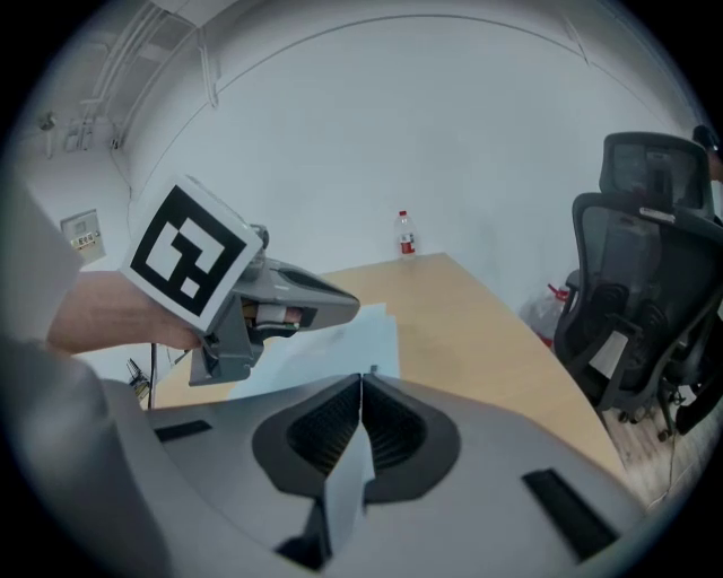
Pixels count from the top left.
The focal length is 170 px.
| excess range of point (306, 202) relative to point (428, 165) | 5.4 inches. |
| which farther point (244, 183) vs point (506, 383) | Point (244, 183). |
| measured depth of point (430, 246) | 31.4 inches. |
